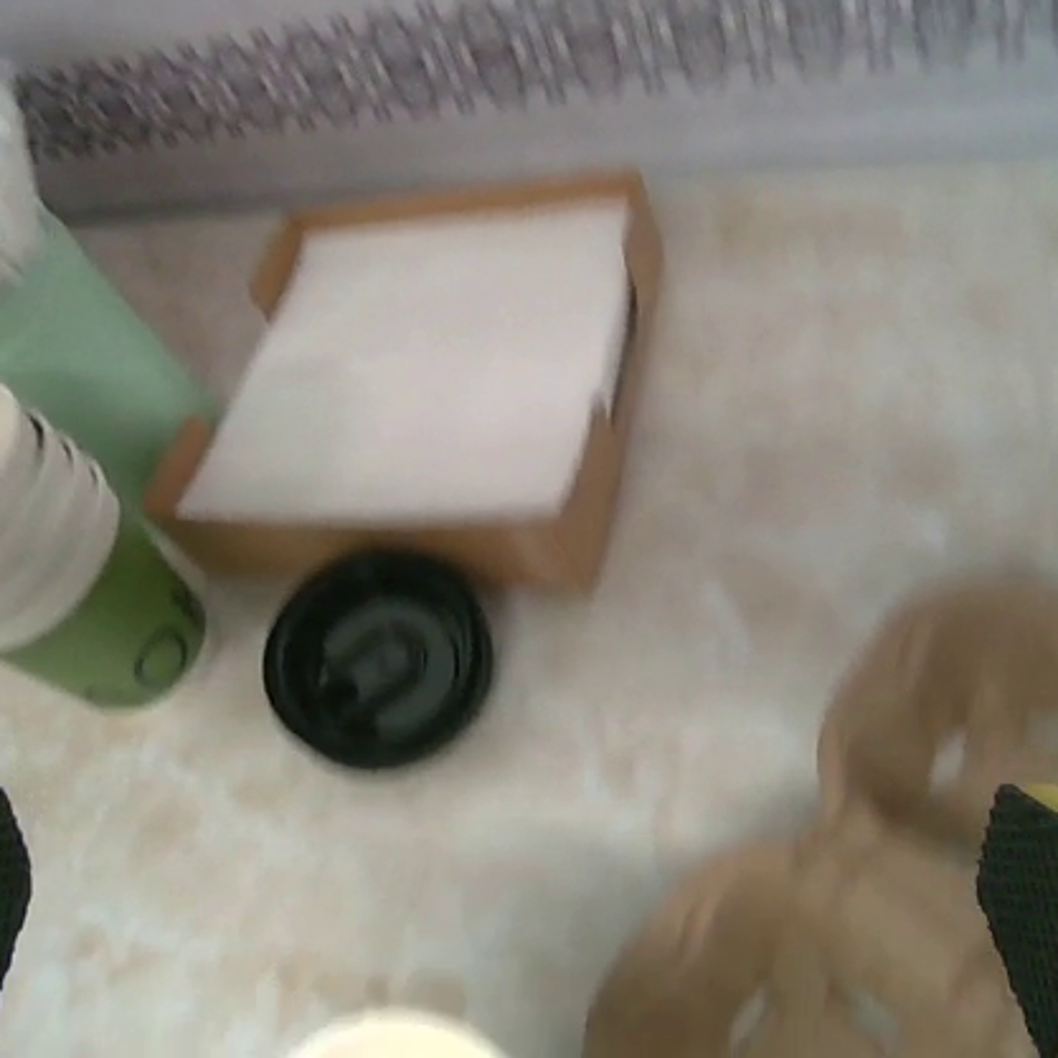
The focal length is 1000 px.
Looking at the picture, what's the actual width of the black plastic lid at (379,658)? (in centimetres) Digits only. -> 9.1
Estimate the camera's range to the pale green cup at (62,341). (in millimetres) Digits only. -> 439
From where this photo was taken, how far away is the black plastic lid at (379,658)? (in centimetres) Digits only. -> 40.8
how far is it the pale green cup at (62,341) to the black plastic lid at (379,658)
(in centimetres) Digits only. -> 19.9
